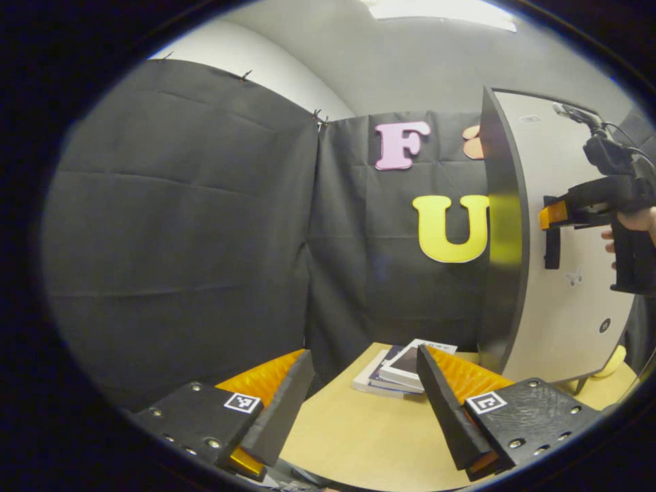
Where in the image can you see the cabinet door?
(564, 307)

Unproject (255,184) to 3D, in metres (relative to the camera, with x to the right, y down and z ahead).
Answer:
(-0.324, -0.297, 0.882)

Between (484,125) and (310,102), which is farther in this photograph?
(310,102)

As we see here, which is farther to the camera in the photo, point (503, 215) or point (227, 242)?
point (227, 242)

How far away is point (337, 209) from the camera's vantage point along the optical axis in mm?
1027

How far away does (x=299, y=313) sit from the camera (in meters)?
0.99

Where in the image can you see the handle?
[551, 239]

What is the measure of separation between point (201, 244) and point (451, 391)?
815 millimetres

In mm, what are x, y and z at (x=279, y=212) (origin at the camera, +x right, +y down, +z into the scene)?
(-223, -170, 973)

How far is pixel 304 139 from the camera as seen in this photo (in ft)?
3.70

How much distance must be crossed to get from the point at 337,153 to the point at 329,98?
5.531 ft

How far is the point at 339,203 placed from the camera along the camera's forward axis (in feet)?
3.38

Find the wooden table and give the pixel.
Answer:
(352, 437)

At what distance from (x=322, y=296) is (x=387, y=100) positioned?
2.71 metres

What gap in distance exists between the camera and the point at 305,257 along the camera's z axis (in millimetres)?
1062

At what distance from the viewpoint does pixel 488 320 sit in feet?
1.63

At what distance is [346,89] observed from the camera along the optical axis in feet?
6.84

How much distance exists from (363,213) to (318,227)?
0.764 ft

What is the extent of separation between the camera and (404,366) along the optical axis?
0.52 m

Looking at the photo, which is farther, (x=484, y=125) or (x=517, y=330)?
(x=484, y=125)
